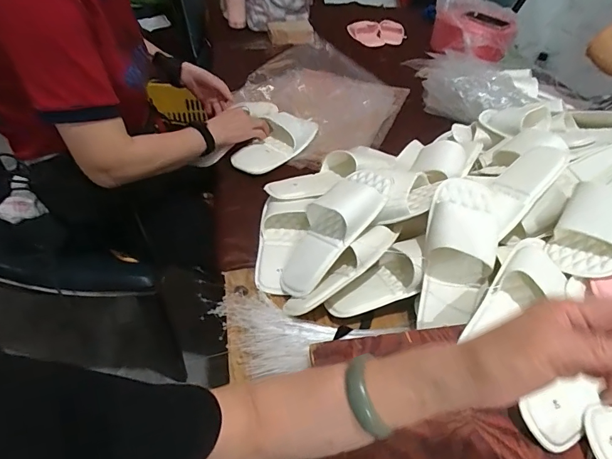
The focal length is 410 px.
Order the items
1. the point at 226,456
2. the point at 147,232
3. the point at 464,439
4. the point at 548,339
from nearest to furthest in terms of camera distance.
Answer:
the point at 548,339
the point at 226,456
the point at 464,439
the point at 147,232

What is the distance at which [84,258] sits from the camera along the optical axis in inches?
34.44

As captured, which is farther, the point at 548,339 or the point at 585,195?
the point at 585,195

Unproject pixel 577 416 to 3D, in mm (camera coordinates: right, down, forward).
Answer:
(296, 203, 425)

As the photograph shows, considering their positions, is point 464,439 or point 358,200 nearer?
point 464,439

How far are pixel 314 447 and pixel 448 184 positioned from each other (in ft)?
1.257

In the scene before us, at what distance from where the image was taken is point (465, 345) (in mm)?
282

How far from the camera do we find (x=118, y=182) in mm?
702

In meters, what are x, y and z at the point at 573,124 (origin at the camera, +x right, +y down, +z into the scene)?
(0.579, -0.227, 0.844)

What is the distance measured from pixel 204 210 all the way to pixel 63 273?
1.044 feet

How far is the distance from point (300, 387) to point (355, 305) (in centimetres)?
23.8

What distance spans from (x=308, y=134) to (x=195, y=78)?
33.8 cm

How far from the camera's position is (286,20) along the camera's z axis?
1517mm

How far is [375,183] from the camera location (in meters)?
0.617

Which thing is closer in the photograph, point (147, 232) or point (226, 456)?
point (226, 456)

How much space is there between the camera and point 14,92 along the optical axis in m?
0.760

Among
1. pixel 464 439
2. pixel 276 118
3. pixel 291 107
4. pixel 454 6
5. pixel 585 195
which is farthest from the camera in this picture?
pixel 454 6

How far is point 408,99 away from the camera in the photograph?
1.122 m

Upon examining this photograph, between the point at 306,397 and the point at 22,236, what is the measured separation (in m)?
0.777

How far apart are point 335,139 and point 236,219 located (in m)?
0.347

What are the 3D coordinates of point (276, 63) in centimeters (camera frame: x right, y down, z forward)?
(-7.7, -44.7, 110.5)

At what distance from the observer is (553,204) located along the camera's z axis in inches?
22.83

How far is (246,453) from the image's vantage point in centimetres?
35.6
